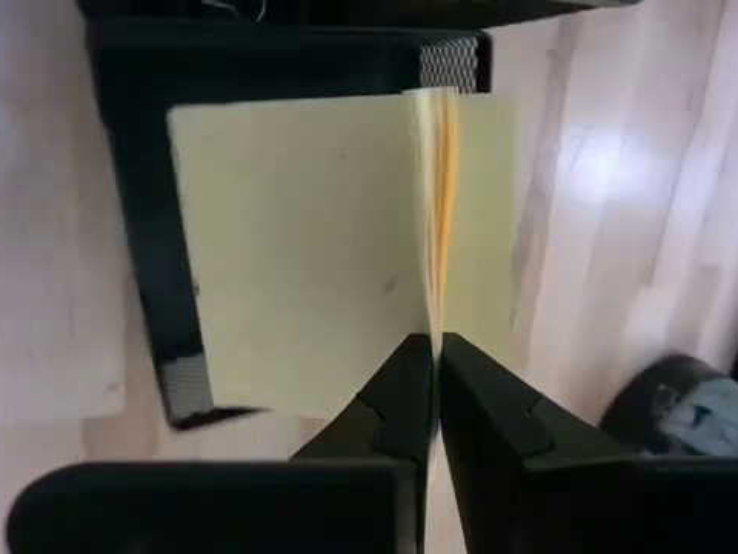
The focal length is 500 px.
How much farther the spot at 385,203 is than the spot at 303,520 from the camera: 0.075 m.
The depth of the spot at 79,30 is 0.147 m.
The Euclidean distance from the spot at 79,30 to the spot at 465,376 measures 0.147 m.
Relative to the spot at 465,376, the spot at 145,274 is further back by 0.090 m.
